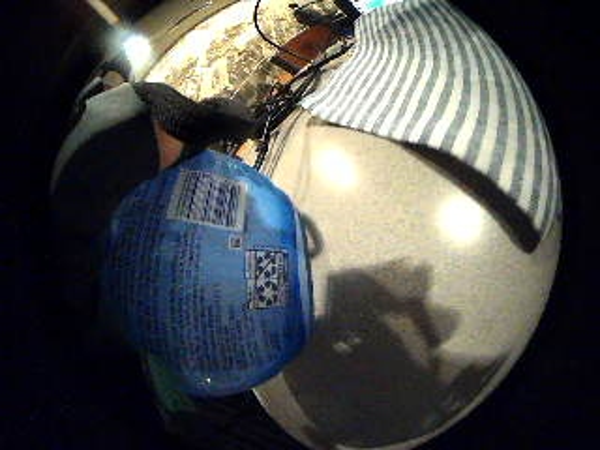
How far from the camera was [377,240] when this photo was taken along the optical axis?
0.215 feet

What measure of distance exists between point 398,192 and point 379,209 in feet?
0.044

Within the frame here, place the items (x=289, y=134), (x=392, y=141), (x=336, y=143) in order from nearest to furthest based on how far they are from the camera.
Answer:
(x=392, y=141)
(x=336, y=143)
(x=289, y=134)

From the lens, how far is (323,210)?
0.094 m

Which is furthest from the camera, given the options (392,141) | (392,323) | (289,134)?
(289,134)

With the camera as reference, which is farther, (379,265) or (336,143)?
(336,143)

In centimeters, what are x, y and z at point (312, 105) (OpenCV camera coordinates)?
(0.8, -11.9, 12.6)

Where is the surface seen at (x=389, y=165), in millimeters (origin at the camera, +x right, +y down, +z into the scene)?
(48, -29, 70)

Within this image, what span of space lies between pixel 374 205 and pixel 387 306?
0.169ft

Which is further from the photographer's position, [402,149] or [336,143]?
[336,143]

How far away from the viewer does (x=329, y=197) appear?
94 mm

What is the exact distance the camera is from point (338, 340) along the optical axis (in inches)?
2.38

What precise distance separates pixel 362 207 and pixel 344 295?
0.050m

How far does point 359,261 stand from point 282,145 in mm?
154

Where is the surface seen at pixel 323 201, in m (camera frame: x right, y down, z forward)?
(0.013, -0.010, 0.096)

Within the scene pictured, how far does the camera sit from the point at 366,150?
0.082m

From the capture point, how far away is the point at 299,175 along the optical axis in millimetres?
123

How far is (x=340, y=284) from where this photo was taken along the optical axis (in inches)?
2.85

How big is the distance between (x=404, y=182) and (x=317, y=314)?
0.089m

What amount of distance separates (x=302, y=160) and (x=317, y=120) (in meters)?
0.044

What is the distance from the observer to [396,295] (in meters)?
0.051

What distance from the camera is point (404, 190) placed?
6.2 centimetres
